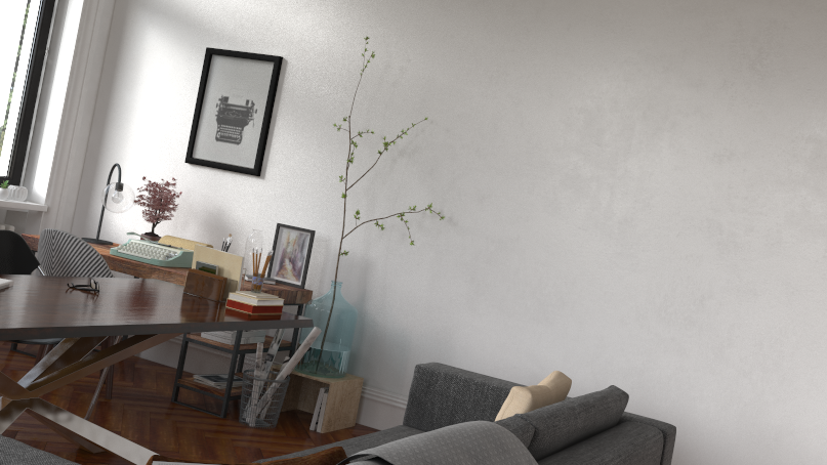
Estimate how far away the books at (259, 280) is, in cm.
559.2
